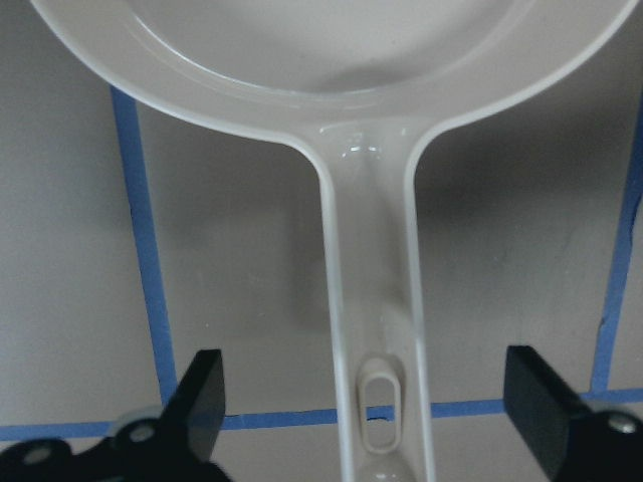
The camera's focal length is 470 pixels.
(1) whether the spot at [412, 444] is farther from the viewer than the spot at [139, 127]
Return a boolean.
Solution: false
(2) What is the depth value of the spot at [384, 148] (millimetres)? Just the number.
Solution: 164
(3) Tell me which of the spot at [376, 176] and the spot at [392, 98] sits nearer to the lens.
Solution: spot at [376, 176]
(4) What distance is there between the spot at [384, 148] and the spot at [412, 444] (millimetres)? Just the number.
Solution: 108
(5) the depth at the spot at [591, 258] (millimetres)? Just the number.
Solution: 239
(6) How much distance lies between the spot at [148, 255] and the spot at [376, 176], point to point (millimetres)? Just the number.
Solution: 124
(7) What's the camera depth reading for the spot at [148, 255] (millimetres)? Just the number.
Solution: 226
